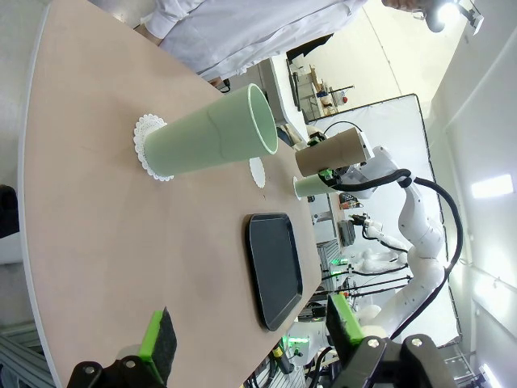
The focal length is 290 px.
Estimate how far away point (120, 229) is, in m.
0.30
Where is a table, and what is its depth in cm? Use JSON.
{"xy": [121, 242], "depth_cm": 29.8}
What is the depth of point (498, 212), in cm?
225.2
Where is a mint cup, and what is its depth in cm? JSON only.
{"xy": [212, 135], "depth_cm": 31.9}
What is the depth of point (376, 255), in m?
2.61
